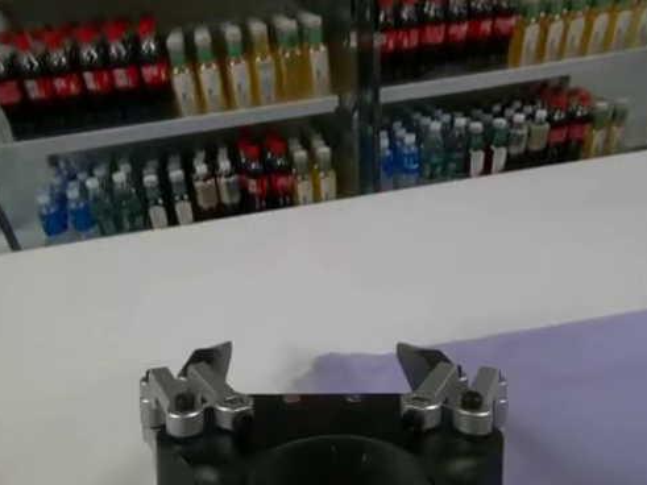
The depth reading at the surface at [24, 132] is 41.3 in.
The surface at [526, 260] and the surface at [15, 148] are 46.4 in apart.
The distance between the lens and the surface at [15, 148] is 40.5 in.
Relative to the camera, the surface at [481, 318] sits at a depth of 12.1 in.
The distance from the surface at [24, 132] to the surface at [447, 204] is 43.4 in.
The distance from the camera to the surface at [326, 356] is 11.1 in.
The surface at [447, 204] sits 17.5 in from the camera.
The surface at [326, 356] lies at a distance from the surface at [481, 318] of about 4.4 in.
